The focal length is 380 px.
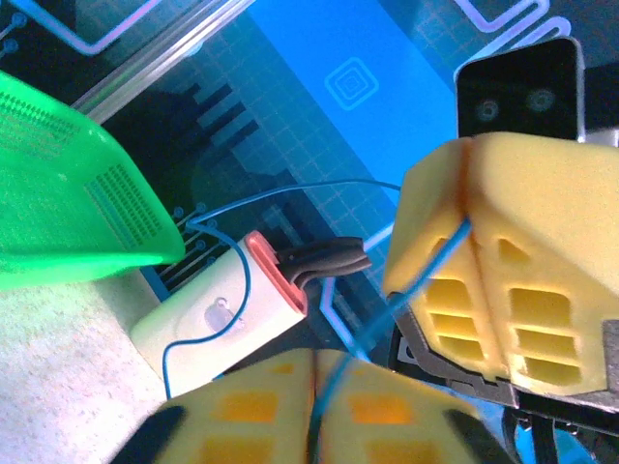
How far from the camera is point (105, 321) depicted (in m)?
0.469

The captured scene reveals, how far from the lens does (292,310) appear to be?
0.472 m

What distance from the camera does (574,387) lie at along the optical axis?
0.080 metres

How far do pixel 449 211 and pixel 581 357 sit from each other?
0.137ft

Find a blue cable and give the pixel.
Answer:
(426, 271)

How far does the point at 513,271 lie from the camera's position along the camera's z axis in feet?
0.214

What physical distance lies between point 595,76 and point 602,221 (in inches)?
3.97

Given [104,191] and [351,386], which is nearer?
[351,386]

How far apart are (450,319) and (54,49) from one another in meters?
0.707

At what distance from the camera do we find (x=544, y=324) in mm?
71

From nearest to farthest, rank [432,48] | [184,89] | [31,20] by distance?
[31,20] → [432,48] → [184,89]

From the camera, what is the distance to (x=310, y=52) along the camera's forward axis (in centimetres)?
66.5

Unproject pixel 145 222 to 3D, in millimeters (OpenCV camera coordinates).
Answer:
(-255, -13, 584)

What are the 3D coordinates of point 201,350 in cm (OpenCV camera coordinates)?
(-13.8, 15.2, 48.0)

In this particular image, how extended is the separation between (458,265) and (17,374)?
40.3 centimetres

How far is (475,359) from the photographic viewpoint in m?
0.093

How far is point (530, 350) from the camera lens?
7.9 centimetres

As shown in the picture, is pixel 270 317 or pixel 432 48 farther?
pixel 432 48
